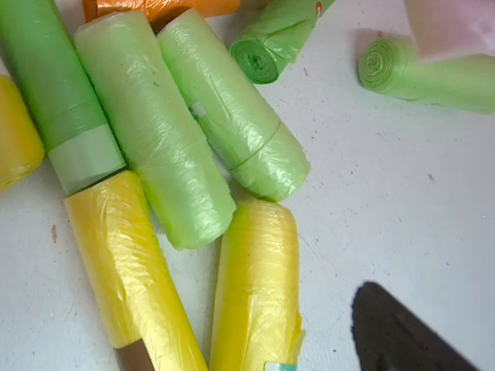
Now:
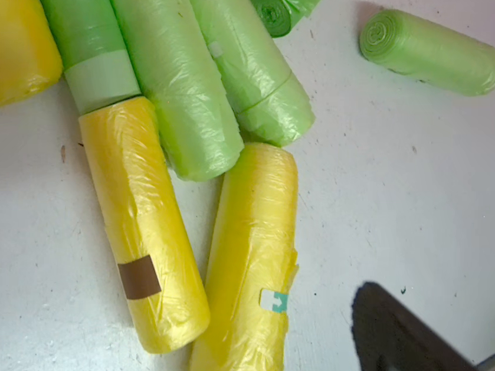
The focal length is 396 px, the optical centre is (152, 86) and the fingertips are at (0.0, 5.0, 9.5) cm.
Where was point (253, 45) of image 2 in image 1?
[237, 101]
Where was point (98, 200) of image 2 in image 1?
[90, 282]
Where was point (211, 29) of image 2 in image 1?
[192, 90]
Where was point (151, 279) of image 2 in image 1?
[146, 364]
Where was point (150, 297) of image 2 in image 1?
out of view
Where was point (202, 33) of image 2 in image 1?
[182, 96]
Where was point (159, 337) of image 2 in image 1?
out of view
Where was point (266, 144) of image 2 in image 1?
[261, 201]
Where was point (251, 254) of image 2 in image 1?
[251, 324]
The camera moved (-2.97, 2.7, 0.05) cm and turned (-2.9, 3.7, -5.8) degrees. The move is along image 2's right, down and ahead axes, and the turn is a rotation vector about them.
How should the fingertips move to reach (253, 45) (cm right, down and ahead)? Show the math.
In image 1: (237, 101)
Lens distortion: small
Without the rotation = (237, 101) rotated by (2.9, -3.7, 5.8) degrees = (210, 88)
Disparity in x = 210 − 253 = -43 px
Pixels from centre = 210 − 152 = 58 px
Depth = (focal length × move right − pixels from centre × move ahead) / disparity = (396 × (-2.97) − 58 × 0.05) / (-43) = (-1176.12 − 2.9) / (-43) = -1179.02 / (-43) = 27.4 cm
Right of the camera = (x − centre x) × depth / focal length = (253 − 152) × 27.4 / 396 = 7.0 cm
Down from the camera = (y − centre y) × depth / focal length = (45 − 86) × 27.4 / 396 = -2.8 cm
Offset = (right, down, depth) − fingertips = (7.0, -2.8, 27.4) − (0.0, 5.0, 9.5) = (7.0, -7.8, 17.9) cm
Is that point where the fingertips would close? no
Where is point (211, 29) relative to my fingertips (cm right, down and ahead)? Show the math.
In image 1: (192, 90)
Lens distortion: small, but non-square pixels can throw off triangulation
Estimated depth ≈ 27.0 cm
Right of the camera ≈ 4.0 cm
Down from the camera ≈ -3.6 cm
Offset = (right, down, depth) − fingertips = (4.0, -3.6, 27.0) − (0.0, 5.0, 9.5) = (4.0, -8.6, 17.5) cm
Is that point where the fingertips would close? no
